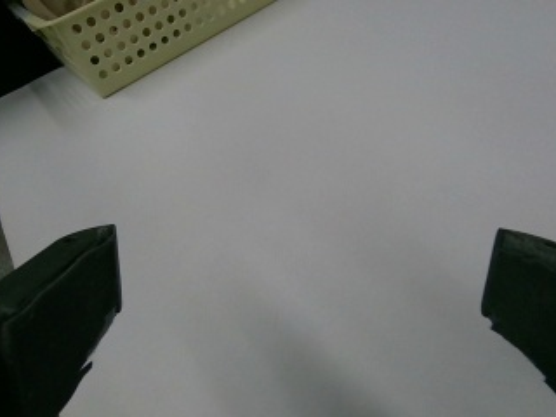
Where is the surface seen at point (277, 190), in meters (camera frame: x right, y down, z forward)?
(-0.001, -0.011, 0.234)

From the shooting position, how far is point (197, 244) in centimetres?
22.0

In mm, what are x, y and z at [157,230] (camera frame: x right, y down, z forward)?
(-77, 14, 236)

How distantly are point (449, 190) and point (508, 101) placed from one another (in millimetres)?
82

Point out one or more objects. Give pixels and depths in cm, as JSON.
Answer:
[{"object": "basket", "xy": [145, 40], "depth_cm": 36.4}]

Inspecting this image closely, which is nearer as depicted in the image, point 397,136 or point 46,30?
point 397,136

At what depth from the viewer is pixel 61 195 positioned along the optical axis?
28.4cm

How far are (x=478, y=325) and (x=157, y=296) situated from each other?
15.5 cm

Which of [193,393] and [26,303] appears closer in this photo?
[26,303]

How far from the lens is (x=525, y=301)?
81 mm

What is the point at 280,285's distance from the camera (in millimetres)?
190

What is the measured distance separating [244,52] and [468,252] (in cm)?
28.1

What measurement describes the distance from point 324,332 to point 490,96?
0.185 metres

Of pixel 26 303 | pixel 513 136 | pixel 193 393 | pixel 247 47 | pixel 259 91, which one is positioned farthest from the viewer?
pixel 247 47

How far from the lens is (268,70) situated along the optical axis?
0.332 metres

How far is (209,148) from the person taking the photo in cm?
27.8

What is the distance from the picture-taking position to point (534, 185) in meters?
0.193

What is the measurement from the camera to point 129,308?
0.202 metres
